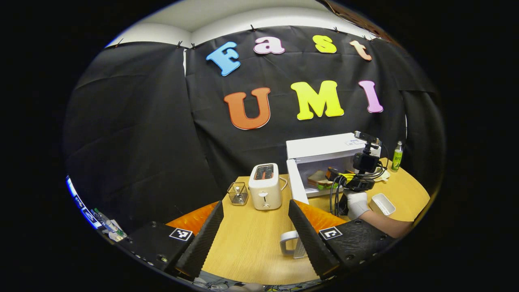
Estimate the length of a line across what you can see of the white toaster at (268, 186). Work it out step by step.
Real span ~ 11.8 cm
Edges: (249, 190), (280, 184)
Span in the image = sqrt((280 - 249)**2 + (190 - 184)**2) = 32 px
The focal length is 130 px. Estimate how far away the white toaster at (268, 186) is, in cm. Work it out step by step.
Depth = focal length * real span / span in the image = 130 * 11.8 / 32 = 47.9 cm
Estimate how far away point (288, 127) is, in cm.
80.5
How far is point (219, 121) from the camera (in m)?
0.811
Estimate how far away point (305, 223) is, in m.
0.089
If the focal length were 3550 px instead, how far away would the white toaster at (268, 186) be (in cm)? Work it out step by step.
Depth = focal length * real span / span in the image = 3550 * 11.8 / 32 = 1309.1 cm
